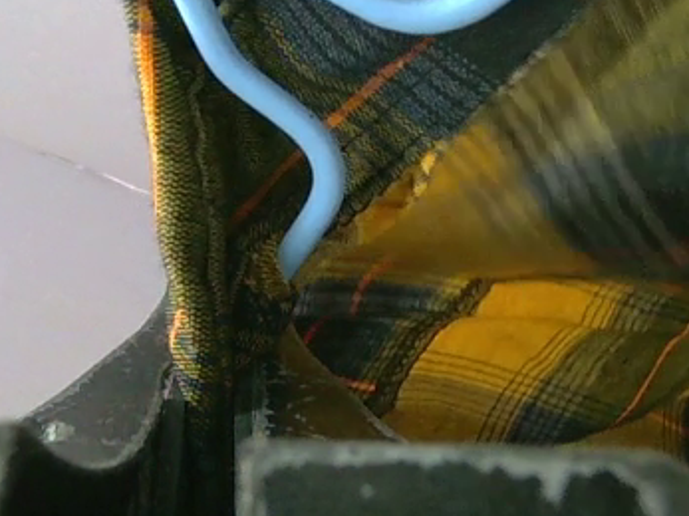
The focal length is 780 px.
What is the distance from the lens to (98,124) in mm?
725

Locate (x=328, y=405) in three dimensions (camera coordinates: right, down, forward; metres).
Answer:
(-0.002, 0.016, 0.085)

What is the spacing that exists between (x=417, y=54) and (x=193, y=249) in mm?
35

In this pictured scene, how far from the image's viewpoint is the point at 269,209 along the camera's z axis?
0.336ft

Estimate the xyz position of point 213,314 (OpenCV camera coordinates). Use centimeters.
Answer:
(-1.6, 0.7, 9.2)

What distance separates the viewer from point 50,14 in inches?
24.52

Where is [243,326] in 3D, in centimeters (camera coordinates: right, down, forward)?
(-1.4, 0.9, 10.3)

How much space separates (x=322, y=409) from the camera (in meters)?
0.085

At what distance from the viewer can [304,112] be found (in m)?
0.090

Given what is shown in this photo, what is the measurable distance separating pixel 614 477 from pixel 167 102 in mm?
62

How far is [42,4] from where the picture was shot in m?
0.613

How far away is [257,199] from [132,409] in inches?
1.27

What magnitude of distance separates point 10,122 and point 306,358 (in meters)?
0.691

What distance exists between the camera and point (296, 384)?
0.302 ft

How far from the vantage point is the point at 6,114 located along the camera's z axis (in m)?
0.695

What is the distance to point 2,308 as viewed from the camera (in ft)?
1.921
